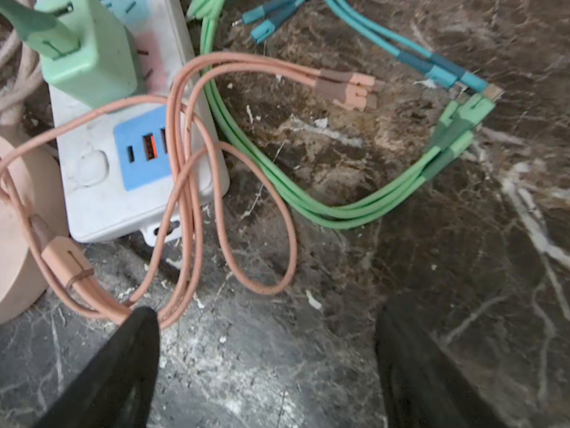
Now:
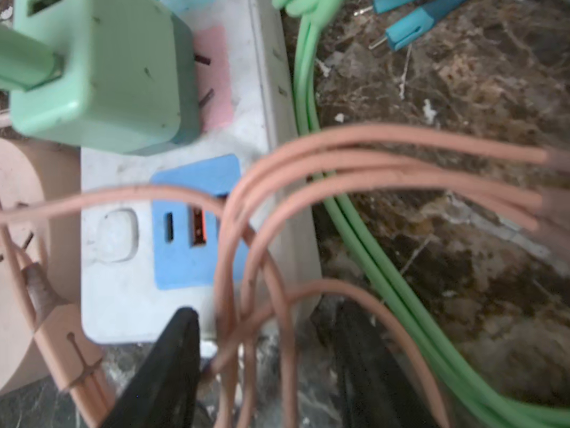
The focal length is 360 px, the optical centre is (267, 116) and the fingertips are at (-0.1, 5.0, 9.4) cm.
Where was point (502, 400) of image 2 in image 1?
[323, 205]
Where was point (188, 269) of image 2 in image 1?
[147, 173]
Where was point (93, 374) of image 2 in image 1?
[88, 277]
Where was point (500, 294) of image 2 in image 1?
[319, 160]
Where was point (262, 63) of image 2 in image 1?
[182, 51]
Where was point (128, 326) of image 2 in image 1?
[107, 219]
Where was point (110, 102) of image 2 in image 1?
[105, 64]
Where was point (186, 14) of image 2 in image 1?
[128, 26]
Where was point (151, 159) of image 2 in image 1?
[113, 116]
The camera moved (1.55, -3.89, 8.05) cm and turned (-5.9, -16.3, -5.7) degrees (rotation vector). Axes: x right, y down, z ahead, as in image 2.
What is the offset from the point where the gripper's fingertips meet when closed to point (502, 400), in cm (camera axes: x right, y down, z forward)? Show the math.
Match in image 1: (323, 205)
Lens distortion: small
Without the rotation = (323, 205) rotated by (5.9, 16.3, 5.7) degrees = (425, 183)
Parallax in y = 183 - 400 = -217 px
Pixels from centre = 183 - 116 = 67 px
Depth = (focal length × move down - pixels from centre × move ahead) / parallax = (360 × (-3.89) - 67 × 8.05) / (-217) = (-1400.4 - 539.35) / (-217) = -1939.75 / (-217) = 8.9 cm
Right of the camera ≈ 5.9 cm
Down from the camera ≈ 6.6 cm
From the fingertips = (right, down, depth) - fingertips = (5.9, 6.6, 8.9) - (-0.1, 5.0, 9.4) = (6.0, 1.6, -0.5) cm
Between the fingers? no
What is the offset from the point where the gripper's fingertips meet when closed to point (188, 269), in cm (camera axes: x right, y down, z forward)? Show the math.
Match in image 1: (147, 173)
Lens distortion: small
Without the rotation = (147, 173) rotated by (5.9, 16.3, 5.7) degrees = (251, 127)
Parallax in y = 127 - 269 = -142 px
Pixels from centre = 127 - 116 = 11 px
Depth = (focal length × move down - pixels from centre × move ahead) / parallax = (360 × (-3.89) - 11 × 8.05) / (-142) = (-1400.4 - 88.55) / (-142) = -1488.95 / (-142) = 10.5 cm
Right of the camera ≈ -2.3 cm
Down from the camera ≈ 4.2 cm
From the fingertips = (right, down, depth) - fingertips = (-2.3, 4.2, 10.5) - (-0.1, 5.0, 9.4) = (-2.2, -0.8, 1.1) cm
Between the fingers? maybe
